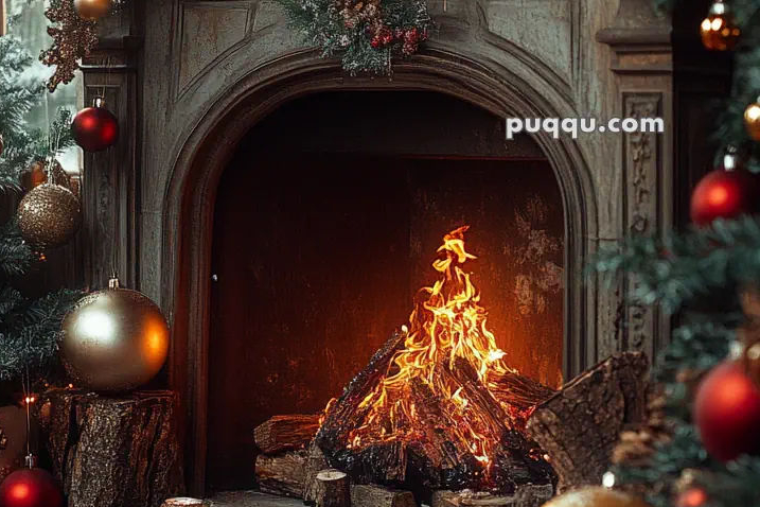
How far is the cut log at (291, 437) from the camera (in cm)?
521.9
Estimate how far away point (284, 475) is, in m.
5.145
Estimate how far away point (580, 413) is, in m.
3.908
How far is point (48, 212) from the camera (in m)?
5.199
